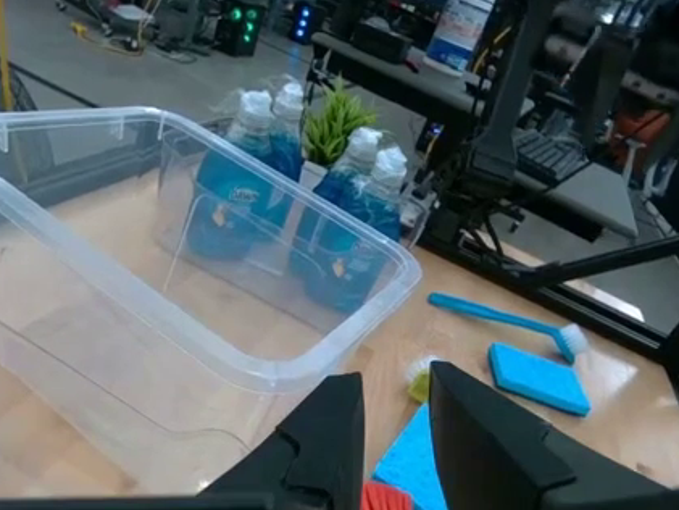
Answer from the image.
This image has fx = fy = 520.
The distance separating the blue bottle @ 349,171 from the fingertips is 41.2 cm.
